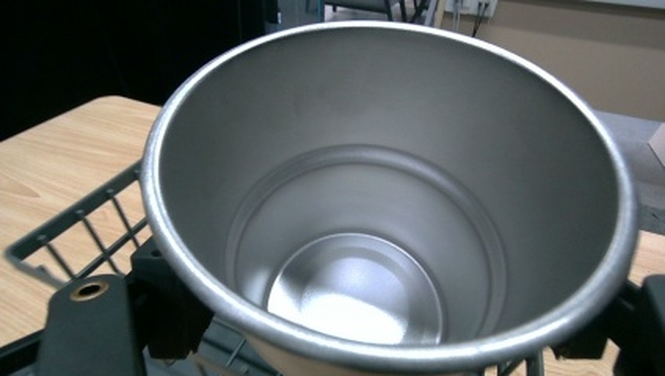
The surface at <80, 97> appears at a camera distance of 959 mm.
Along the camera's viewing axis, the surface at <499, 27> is 1912 mm out.
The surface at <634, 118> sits 1946 mm from the camera.
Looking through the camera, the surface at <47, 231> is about 167 mm away.
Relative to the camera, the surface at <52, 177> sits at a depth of 355 mm.
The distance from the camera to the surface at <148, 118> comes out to 455 mm.
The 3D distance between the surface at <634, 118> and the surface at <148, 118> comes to 2502 mm.
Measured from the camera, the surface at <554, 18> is 1801 mm away.
